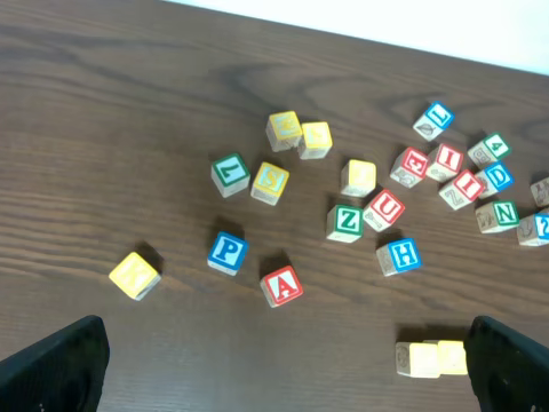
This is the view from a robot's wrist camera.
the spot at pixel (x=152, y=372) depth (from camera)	335 mm
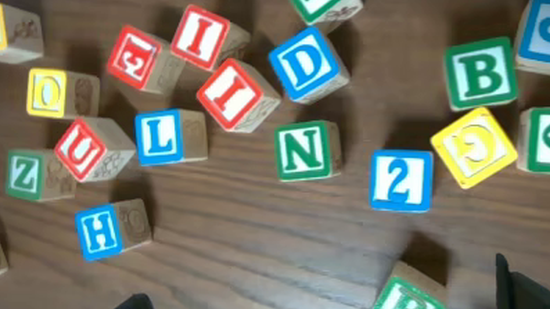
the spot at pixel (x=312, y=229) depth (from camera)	268 mm
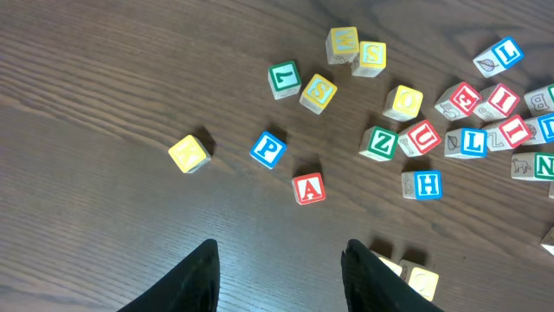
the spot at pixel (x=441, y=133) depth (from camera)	344 mm
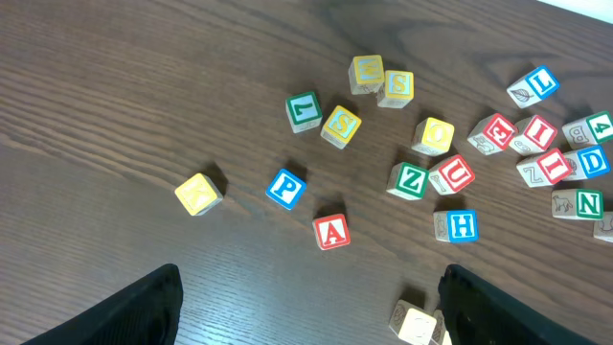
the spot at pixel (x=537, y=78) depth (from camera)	336 mm
